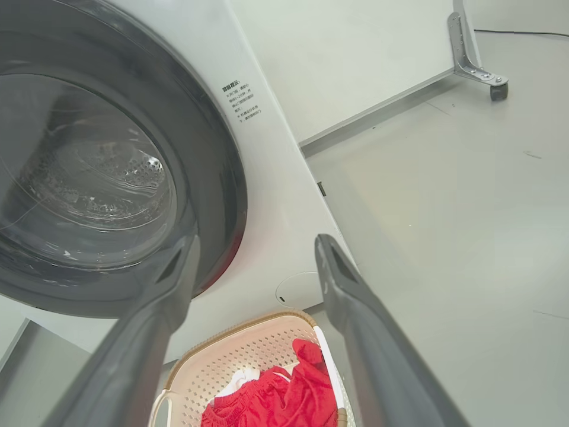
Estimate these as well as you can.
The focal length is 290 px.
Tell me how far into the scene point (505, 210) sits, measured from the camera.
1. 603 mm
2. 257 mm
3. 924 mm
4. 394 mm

1

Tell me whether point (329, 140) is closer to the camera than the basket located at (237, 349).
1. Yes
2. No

2

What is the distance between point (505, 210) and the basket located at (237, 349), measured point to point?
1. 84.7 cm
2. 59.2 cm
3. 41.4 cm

2

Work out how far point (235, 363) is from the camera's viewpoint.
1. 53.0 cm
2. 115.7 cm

1

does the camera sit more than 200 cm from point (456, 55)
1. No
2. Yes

1

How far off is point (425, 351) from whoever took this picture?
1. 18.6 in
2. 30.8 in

1

